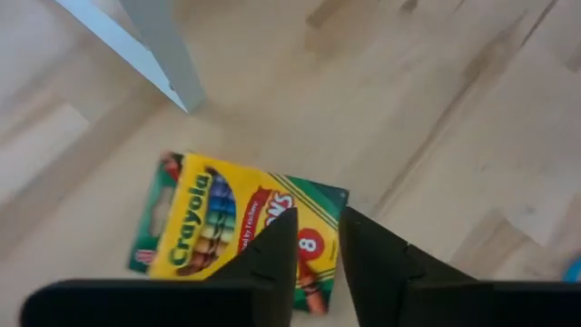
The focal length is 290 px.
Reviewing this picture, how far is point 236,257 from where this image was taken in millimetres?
67

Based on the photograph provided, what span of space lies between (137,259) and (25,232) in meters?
0.064

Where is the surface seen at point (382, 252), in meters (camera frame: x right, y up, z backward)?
(0.021, -0.021, -0.070)

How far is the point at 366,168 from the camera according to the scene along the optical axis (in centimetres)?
18.6

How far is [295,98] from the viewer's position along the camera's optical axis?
0.630 ft

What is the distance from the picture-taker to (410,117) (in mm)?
197

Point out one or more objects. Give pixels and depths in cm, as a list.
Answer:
- crayon box (241, 231): 16.1 cm

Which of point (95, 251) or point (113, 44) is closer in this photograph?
point (95, 251)

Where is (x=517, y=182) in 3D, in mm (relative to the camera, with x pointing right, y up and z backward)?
(150, -10, -194)

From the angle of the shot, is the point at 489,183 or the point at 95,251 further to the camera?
the point at 489,183

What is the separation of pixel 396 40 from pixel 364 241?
17.9cm

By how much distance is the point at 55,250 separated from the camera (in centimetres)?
16.1

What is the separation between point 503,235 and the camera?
18.5 cm

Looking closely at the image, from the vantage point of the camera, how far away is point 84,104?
179 millimetres

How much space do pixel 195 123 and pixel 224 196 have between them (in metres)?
0.053

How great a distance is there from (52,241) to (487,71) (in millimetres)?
299

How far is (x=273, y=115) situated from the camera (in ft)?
0.618

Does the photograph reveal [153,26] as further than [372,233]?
Yes
